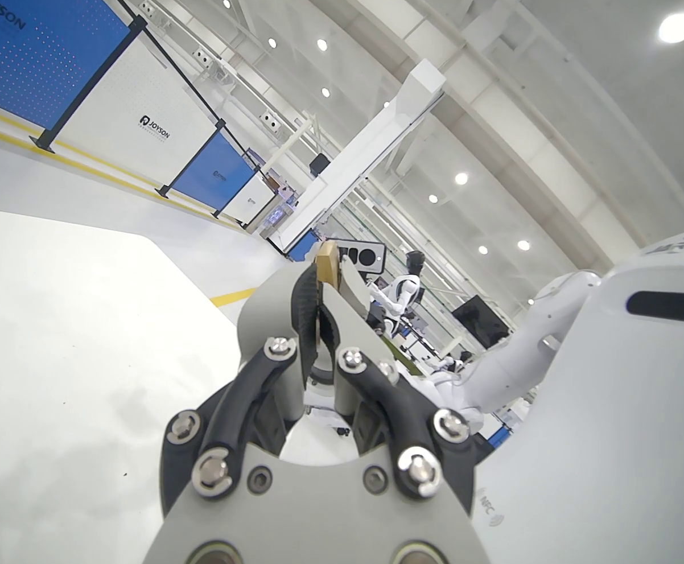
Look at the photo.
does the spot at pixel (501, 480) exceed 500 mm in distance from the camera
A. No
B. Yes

A.

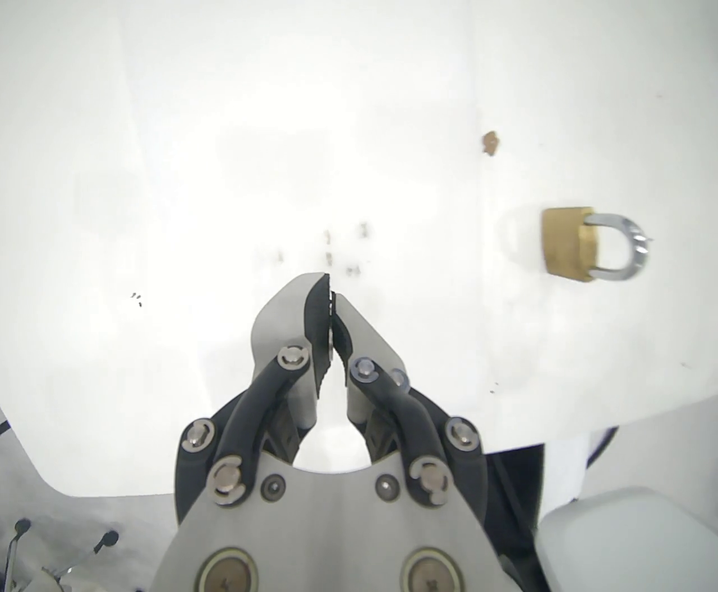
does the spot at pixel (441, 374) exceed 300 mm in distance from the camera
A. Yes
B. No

B.

